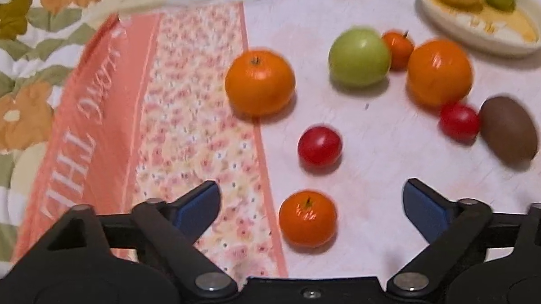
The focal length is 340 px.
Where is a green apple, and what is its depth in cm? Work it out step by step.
Pixel: (359, 57)
Edge pixels: (328, 57), (390, 57)
Size in the image = 390 - 328 = 62 px
Physical size ~ 5.4 cm
Depth = focal length * physical size / size in the image = 340 * 5.4 / 62 = 29.6 cm
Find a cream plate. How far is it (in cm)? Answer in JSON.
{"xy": [519, 33], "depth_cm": 37.4}
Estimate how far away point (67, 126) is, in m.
0.21
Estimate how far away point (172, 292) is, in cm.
5.5
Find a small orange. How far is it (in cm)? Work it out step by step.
Pixel: (259, 83)
Edge pixels: (224, 83), (295, 83)
Size in the image = 295 - 224 = 71 px
Physical size ~ 5.7 cm
Depth = focal length * physical size / size in the image = 340 * 5.7 / 71 = 27.3 cm
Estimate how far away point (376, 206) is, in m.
0.23
